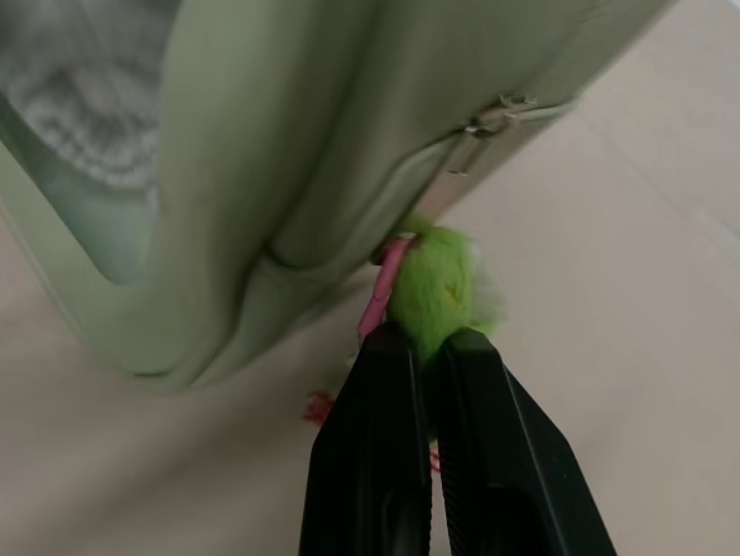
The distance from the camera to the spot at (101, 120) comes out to 13.9cm.
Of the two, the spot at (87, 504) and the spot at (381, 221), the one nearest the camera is the spot at (381, 221).
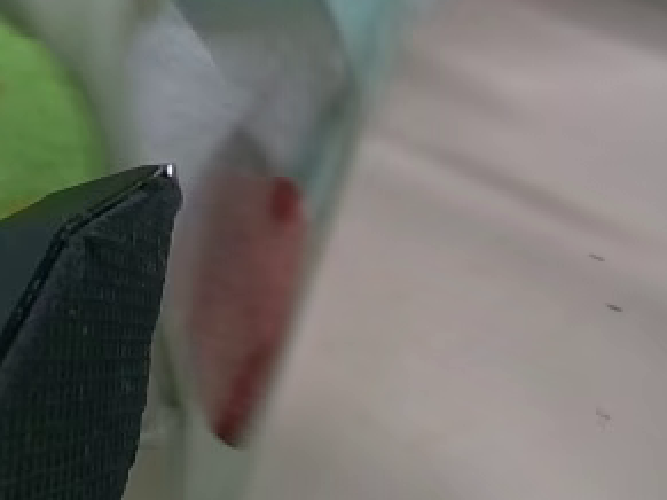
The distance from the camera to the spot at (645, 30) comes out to 36.8cm.
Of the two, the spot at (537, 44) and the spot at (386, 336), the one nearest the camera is the spot at (386, 336).
